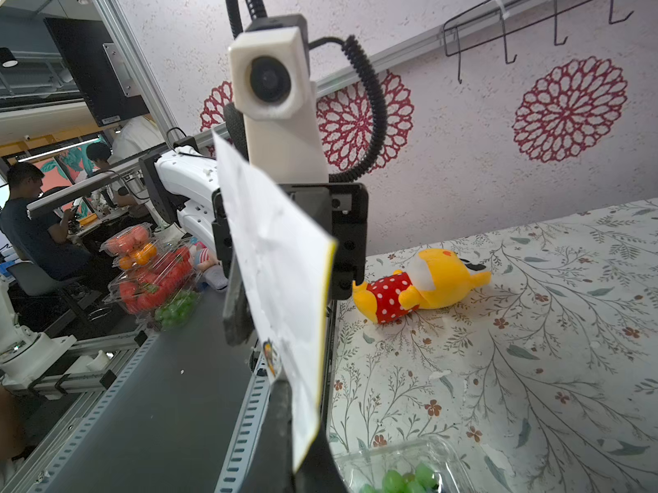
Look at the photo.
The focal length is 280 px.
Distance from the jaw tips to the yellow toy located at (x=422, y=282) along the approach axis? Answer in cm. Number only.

30.0

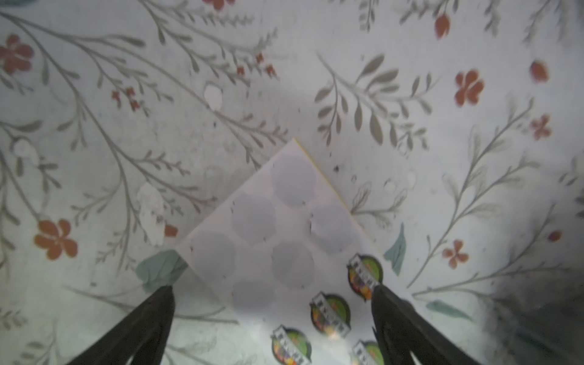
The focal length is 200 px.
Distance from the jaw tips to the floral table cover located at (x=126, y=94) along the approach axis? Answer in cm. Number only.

3.3

